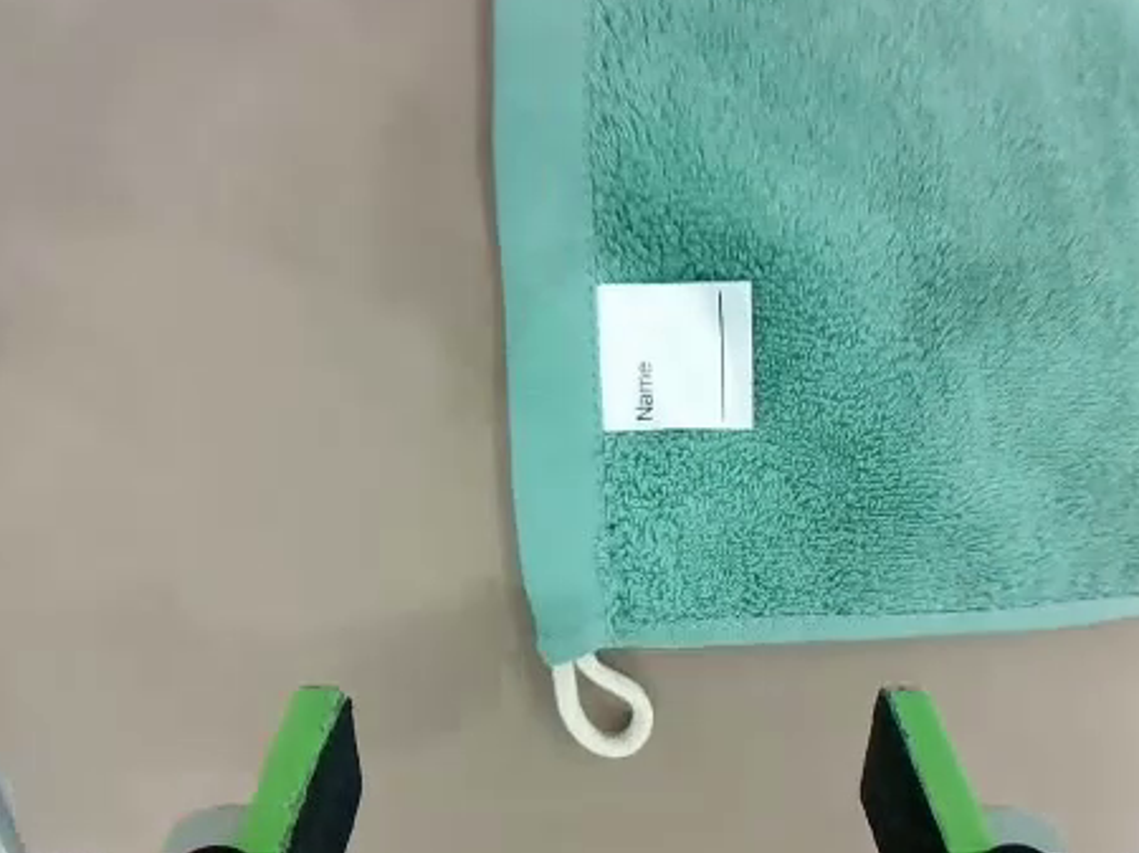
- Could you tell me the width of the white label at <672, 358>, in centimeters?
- 3.2 centimeters.
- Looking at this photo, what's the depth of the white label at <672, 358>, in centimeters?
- 18.6 centimeters.
